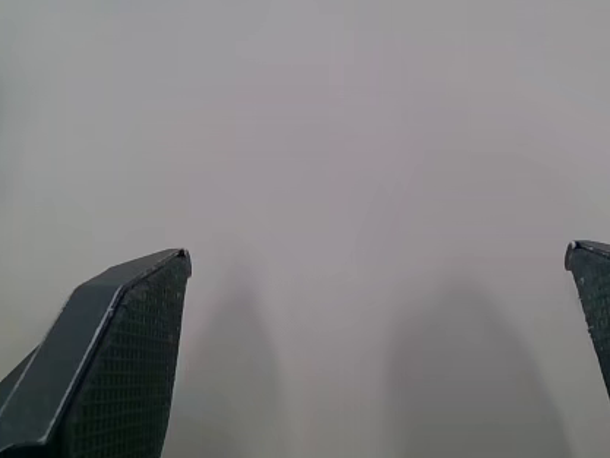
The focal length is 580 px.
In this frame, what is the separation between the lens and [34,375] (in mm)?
62

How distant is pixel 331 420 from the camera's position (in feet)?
0.368

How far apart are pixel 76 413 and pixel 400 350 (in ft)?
0.251

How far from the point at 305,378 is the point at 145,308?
48 millimetres

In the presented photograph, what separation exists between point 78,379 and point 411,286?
8.5 centimetres

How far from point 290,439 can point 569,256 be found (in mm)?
61

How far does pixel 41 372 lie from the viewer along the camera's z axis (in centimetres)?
6.2

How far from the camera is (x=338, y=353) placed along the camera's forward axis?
0.121m

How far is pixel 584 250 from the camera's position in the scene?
9.4cm

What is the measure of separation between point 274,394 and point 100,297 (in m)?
0.053

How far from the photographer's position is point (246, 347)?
12.1cm

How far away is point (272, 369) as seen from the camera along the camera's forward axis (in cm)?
11.8

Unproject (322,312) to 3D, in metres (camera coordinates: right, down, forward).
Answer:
(0.004, 0.018, 0.127)

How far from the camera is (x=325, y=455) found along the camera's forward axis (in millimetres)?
108

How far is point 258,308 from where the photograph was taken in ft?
0.415

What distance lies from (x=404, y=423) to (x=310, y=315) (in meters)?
0.030

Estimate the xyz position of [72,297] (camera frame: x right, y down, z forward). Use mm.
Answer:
(-29, 9, 73)

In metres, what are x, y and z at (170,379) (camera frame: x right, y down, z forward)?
(-0.021, 0.023, 0.090)
